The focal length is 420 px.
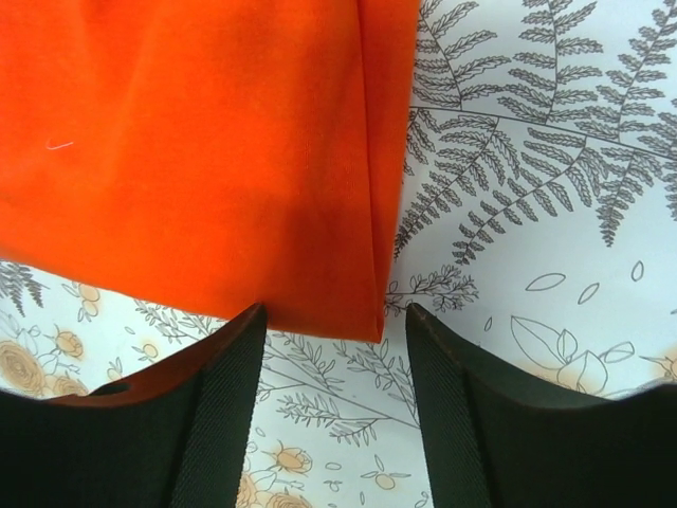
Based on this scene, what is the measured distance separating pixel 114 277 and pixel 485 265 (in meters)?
0.136

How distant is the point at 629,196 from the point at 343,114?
88 mm

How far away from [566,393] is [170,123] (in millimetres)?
125

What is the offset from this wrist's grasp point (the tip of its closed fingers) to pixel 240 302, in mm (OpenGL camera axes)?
(-34, 3, -1)

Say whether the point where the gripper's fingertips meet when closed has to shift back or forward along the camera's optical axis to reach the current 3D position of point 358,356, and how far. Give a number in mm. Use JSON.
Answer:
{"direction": "forward", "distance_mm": 22}

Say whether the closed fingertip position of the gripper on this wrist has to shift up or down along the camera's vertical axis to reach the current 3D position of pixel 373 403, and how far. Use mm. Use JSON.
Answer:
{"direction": "down", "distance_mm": 43}

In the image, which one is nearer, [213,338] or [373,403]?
[213,338]

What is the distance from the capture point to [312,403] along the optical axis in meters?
0.189

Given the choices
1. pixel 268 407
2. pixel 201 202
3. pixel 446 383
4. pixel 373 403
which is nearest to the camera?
pixel 446 383

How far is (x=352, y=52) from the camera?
118 millimetres

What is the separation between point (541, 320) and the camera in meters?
0.142

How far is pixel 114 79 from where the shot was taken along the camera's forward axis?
0.134 meters

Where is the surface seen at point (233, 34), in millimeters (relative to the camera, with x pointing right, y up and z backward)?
(-29, 62, -113)

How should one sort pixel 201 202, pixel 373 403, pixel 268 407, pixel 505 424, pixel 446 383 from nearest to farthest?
pixel 505 424, pixel 446 383, pixel 201 202, pixel 373 403, pixel 268 407

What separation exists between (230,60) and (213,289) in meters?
0.076

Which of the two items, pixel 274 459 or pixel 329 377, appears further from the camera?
pixel 274 459

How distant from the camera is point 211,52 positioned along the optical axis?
11.7 centimetres

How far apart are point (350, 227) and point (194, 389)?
0.075 meters

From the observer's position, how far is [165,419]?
2.48 inches

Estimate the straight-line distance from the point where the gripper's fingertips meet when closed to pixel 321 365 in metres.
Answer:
0.041

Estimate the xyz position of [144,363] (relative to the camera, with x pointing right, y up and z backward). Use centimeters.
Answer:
(-10.2, -5.5, -21.6)

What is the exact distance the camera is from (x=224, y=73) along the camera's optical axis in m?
0.118

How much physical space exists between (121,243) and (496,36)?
140 millimetres

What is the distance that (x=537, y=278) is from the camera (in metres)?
0.137

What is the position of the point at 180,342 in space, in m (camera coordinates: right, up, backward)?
(-0.077, -0.041, -0.201)

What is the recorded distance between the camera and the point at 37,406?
0.041m

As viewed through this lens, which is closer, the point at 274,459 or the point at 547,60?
the point at 547,60
